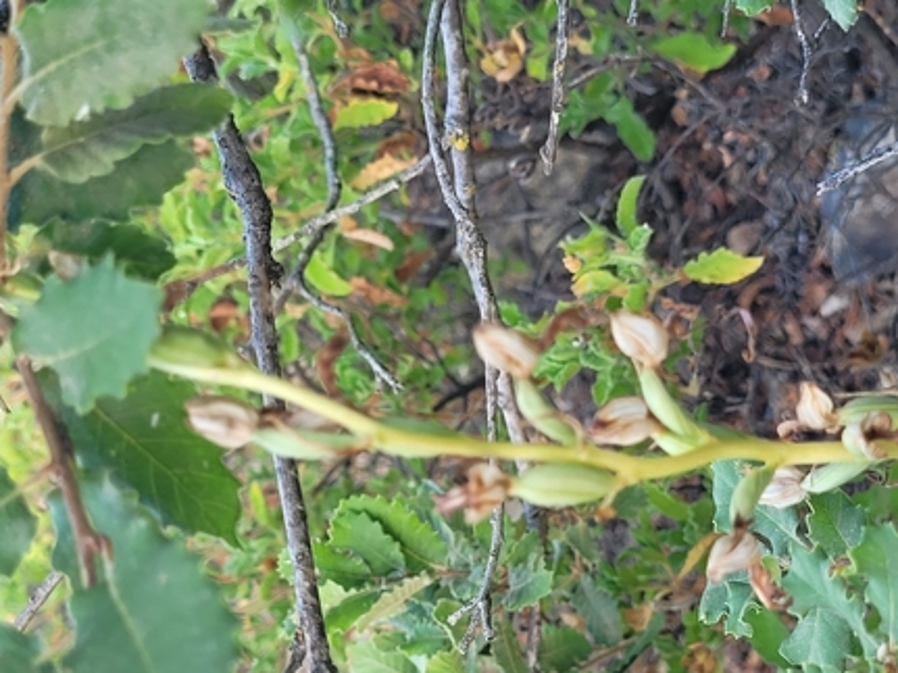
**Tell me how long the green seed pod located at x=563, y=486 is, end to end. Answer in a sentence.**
The actual length of the green seed pod located at x=563, y=486 is close to 1.3 cm.

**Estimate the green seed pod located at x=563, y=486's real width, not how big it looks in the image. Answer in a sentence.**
Edge to edge, the green seed pod located at x=563, y=486 spans 0.5 cm.

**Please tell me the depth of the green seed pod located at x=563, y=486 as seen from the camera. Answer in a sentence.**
The distance from the camera to the green seed pod located at x=563, y=486 comes out to 17.5 cm.

